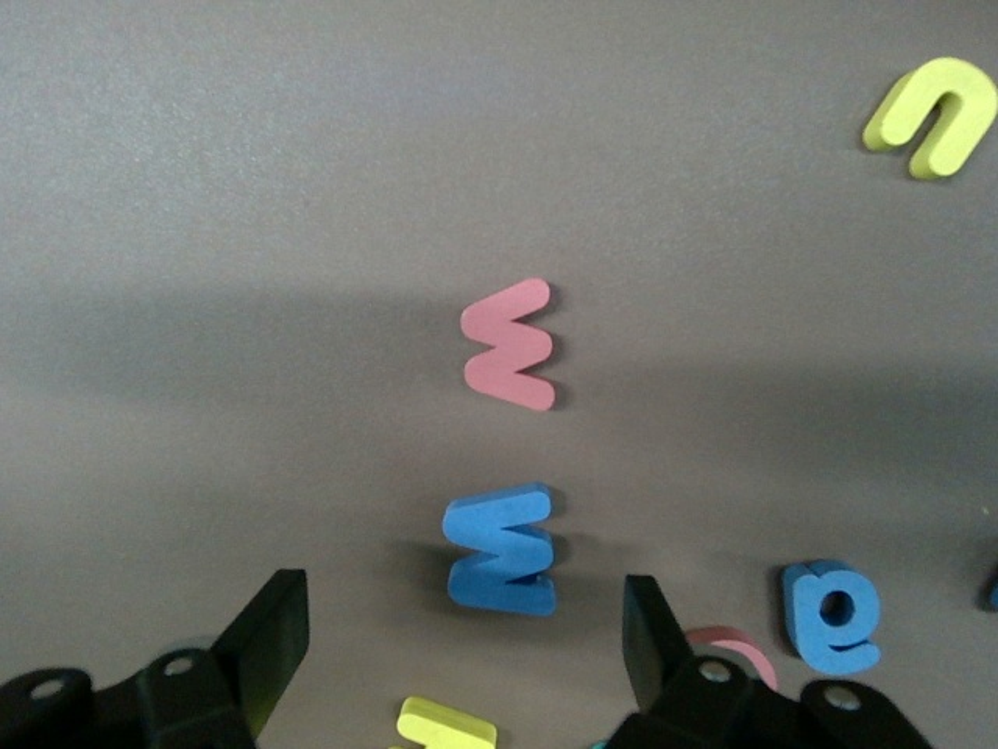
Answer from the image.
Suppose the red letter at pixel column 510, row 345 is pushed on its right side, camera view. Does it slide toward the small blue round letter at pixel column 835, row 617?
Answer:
no
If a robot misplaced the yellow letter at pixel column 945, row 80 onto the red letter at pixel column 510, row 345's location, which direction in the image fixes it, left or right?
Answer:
right
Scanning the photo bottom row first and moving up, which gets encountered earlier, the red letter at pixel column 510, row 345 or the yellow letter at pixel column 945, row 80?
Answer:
the red letter
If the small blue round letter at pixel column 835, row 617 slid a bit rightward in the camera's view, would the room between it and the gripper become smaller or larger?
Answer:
larger
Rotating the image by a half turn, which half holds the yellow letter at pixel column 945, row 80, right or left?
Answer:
left
